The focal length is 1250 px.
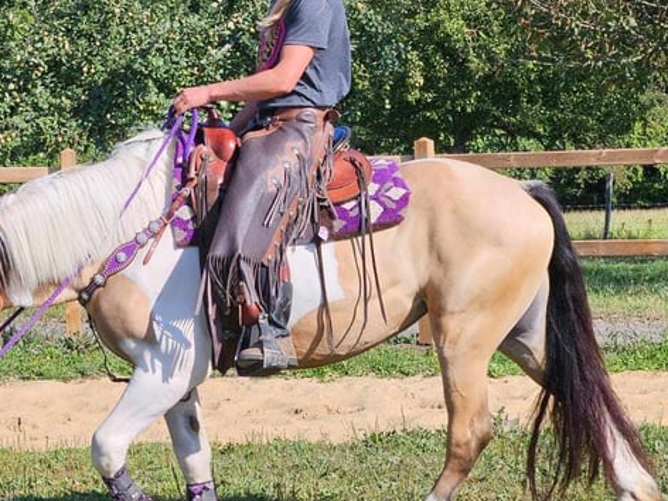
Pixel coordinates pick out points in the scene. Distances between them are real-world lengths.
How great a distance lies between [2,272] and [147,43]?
1203 cm

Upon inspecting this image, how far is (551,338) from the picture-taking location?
601 centimetres

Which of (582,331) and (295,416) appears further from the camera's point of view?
(295,416)

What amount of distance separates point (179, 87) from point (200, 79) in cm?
46

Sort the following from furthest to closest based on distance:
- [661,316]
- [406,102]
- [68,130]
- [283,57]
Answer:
[406,102]
[68,130]
[661,316]
[283,57]

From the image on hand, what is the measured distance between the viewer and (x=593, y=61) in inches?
603

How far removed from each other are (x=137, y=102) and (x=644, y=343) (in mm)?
8452

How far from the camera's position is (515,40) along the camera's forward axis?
25199mm

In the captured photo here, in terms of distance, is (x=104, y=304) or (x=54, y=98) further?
(x=54, y=98)

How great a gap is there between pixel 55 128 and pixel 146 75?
142 cm

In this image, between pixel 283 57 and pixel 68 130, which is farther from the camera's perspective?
pixel 68 130

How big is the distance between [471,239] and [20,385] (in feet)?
18.2

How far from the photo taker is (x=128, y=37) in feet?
56.2

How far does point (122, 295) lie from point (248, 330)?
566 millimetres

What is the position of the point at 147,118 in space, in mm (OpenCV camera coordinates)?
(-2512, -1787, 16756)

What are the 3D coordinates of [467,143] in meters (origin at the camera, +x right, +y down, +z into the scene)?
(3.74, -2.99, 35.14)

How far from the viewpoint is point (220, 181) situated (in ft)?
17.9

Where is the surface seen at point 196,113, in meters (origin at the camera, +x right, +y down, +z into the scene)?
(-0.62, -0.61, 5.56)

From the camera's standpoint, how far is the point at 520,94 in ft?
105

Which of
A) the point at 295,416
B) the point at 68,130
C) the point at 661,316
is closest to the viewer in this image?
the point at 295,416

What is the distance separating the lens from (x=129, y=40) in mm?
17081

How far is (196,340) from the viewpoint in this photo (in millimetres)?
5364

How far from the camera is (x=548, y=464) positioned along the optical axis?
6.99m
